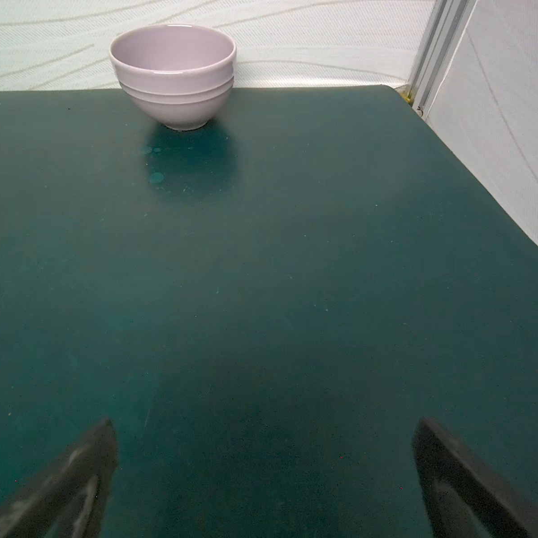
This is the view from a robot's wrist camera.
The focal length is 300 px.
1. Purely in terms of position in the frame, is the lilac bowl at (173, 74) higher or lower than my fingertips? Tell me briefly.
The lilac bowl at (173, 74) is higher in the frame.
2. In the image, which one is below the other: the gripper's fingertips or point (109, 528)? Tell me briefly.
Point (109, 528) appears below the gripper's fingertips in the image.
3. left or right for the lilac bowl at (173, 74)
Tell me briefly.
Going by the photo, left.
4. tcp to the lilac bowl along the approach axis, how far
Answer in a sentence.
That'd be 256 mm.
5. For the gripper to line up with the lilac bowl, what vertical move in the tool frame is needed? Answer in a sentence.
Offset is 112 mm up.
